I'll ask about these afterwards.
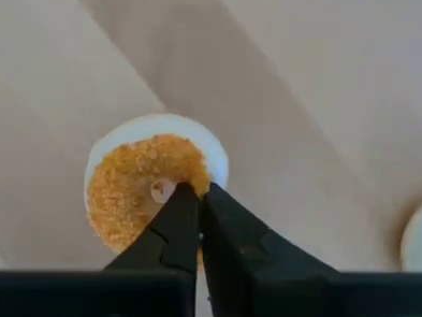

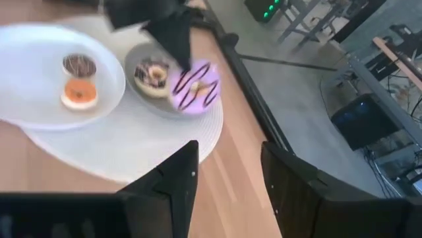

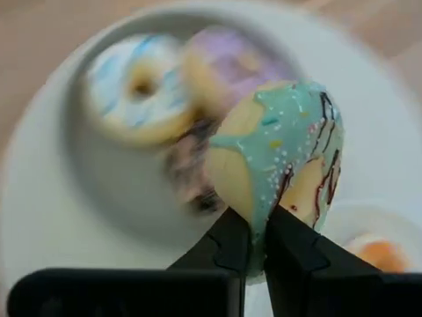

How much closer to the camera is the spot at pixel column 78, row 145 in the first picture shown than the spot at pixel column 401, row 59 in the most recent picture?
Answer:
15.1 centimetres
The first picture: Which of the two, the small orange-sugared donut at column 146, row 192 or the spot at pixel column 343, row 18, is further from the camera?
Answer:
The spot at pixel column 343, row 18
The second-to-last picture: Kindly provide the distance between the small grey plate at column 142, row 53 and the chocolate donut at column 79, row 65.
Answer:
12.5 centimetres
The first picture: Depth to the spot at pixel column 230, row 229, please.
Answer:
7.5 centimetres
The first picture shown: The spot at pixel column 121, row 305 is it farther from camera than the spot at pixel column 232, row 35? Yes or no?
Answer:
No
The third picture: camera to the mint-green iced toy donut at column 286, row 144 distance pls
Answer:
9.0 centimetres
